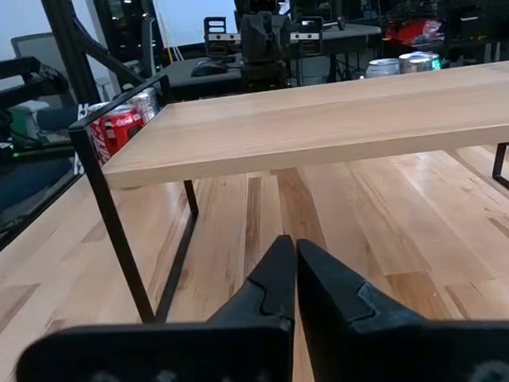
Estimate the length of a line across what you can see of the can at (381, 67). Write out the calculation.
True span ≈ 5.4 cm
Opposite edges: (367, 69), (399, 65)
Span in pixels = √((399 - 367)² + (69 - 65)²) = 32 px
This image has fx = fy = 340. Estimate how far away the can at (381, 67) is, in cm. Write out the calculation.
Distance = focal length × true span / span in pixels = 340 × 5.4 / 32 = 57.4 cm
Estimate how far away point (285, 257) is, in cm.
8.7
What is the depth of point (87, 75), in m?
0.67
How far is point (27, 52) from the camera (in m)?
2.75
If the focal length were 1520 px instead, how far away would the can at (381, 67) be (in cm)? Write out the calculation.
Distance = focal length × true span / span in pixels = 1520 × 5.4 / 32 = 256.5 cm
